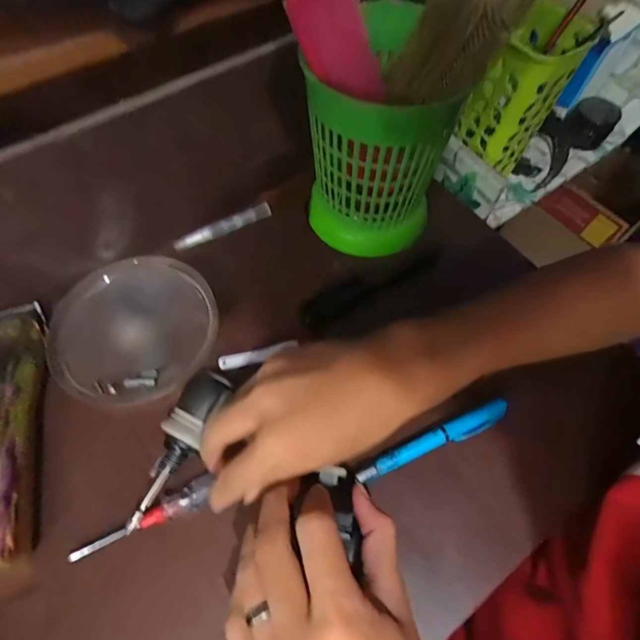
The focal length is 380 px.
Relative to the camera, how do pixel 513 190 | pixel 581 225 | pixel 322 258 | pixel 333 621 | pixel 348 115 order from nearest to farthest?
1. pixel 333 621
2. pixel 348 115
3. pixel 322 258
4. pixel 513 190
5. pixel 581 225

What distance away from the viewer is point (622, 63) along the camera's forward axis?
18.64 inches

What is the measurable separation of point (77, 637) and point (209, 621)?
8.1cm

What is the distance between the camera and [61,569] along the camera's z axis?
0.831 ft

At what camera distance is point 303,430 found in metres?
0.200

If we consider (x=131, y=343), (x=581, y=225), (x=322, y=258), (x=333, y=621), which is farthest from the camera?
(x=581, y=225)

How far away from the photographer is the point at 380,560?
0.685 feet

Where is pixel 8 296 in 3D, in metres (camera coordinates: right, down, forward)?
(-0.247, -0.019, 0.306)

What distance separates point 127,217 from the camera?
0.326 m

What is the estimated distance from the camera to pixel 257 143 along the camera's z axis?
1.167ft

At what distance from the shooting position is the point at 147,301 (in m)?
0.334

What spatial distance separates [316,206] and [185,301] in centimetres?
14.6

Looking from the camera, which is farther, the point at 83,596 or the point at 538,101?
the point at 538,101

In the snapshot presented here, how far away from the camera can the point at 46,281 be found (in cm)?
31.7

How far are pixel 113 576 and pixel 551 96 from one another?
0.509 metres

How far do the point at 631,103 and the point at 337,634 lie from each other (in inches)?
24.99

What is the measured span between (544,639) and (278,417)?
24.8 cm

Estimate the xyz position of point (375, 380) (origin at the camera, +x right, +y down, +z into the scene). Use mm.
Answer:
(30, 33, 208)

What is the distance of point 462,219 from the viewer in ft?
1.249

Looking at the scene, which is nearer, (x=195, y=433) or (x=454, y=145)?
(x=195, y=433)

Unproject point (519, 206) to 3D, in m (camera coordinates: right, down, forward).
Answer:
(0.228, -0.130, 0.440)

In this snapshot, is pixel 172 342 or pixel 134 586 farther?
pixel 172 342

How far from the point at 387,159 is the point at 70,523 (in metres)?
0.332
